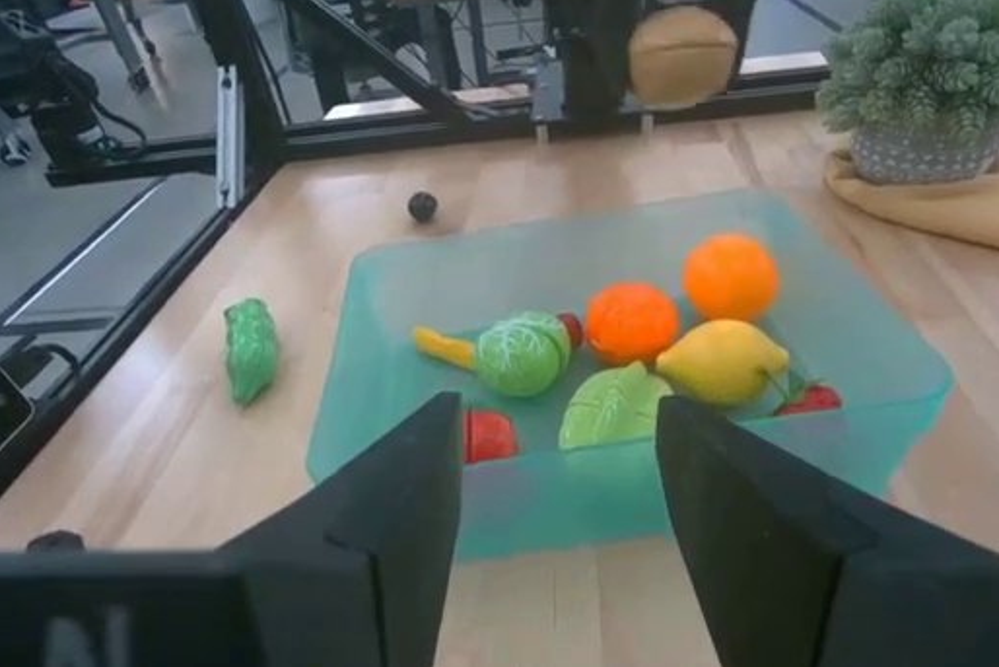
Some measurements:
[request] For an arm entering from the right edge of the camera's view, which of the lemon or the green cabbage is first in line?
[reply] The lemon
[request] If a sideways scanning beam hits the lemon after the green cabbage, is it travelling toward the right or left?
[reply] Right
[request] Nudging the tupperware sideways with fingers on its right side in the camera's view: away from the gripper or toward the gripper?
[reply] Away from the gripper
